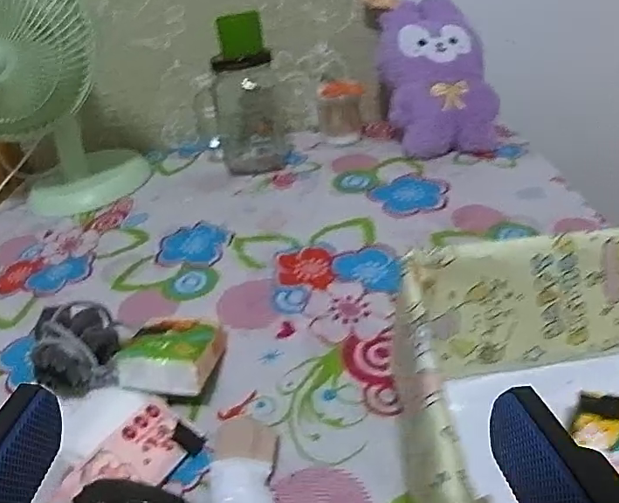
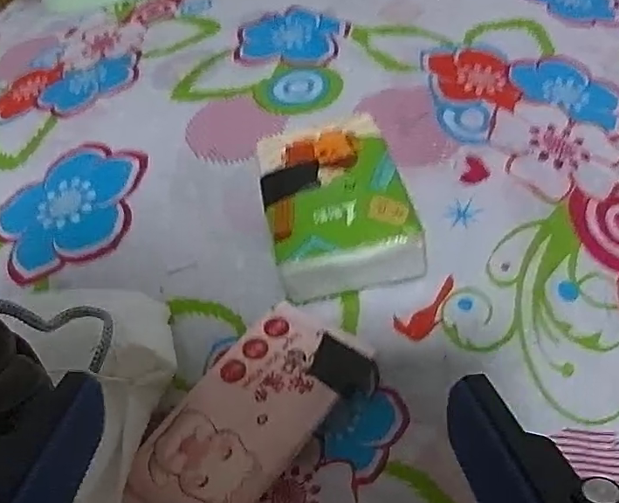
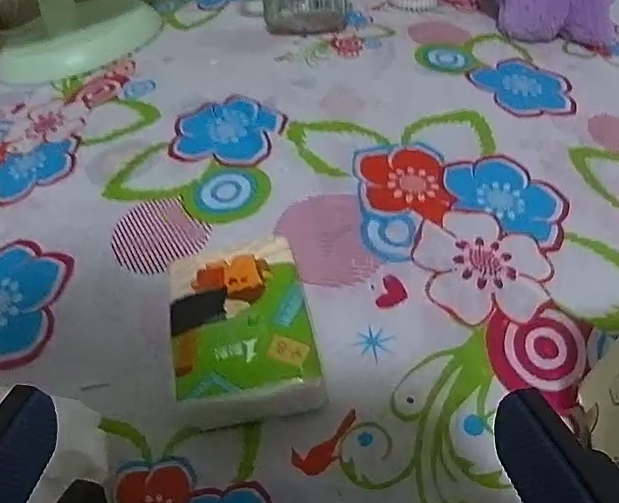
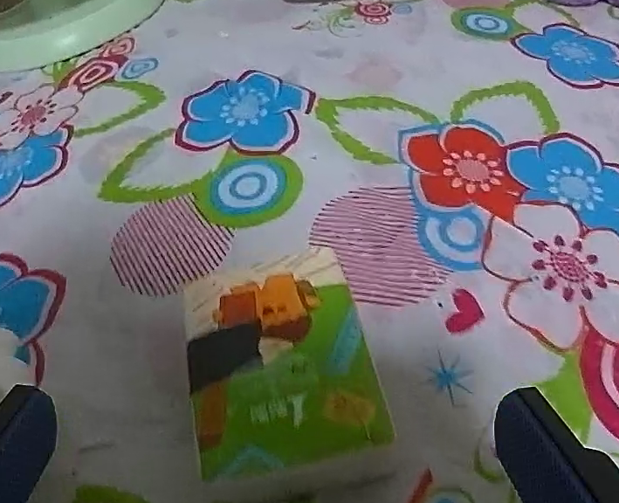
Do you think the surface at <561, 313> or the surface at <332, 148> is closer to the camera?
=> The surface at <561, 313>.
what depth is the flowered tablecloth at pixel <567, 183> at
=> Around 22.5 cm.
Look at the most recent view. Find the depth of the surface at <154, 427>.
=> Around 16.4 cm.
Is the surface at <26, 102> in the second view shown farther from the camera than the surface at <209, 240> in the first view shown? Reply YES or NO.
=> NO.
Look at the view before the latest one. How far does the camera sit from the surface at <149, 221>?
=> Around 27.7 cm.
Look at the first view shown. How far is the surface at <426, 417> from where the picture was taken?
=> Around 18.4 cm.
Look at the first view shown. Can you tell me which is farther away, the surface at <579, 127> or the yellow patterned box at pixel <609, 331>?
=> The surface at <579, 127>.
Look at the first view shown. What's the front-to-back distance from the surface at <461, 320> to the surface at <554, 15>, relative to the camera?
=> Around 38.9 cm.
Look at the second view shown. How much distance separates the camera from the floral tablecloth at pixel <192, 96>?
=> Around 29.4 cm.
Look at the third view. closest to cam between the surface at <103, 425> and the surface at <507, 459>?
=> The surface at <507, 459>.
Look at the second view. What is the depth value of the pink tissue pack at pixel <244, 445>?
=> Around 15.2 cm.
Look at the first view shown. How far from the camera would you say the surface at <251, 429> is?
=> Around 28.9 cm.
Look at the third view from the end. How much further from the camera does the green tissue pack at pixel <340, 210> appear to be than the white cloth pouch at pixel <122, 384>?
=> Around 3.5 cm.
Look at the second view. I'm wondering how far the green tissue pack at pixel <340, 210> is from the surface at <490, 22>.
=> Around 22.0 cm.
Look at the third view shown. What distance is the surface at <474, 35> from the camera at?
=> Around 43.7 cm.
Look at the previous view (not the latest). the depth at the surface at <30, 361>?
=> Around 21.5 cm.
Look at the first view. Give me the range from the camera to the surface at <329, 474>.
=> Around 27.4 cm.
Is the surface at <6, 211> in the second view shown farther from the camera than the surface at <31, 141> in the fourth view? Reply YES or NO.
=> NO.
